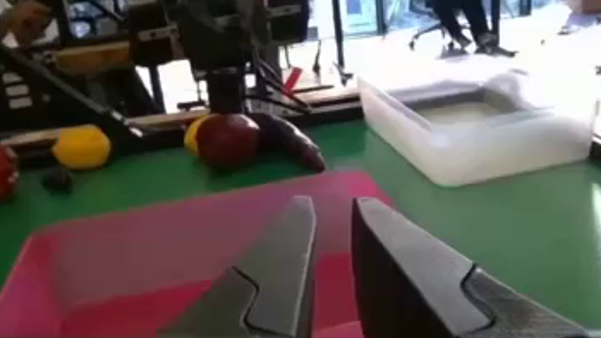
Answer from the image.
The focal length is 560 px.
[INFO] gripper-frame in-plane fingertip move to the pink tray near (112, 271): Left by 14.8 centimetres / down by 19.0 centimetres.
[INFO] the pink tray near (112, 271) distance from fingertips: 35.7 centimetres.
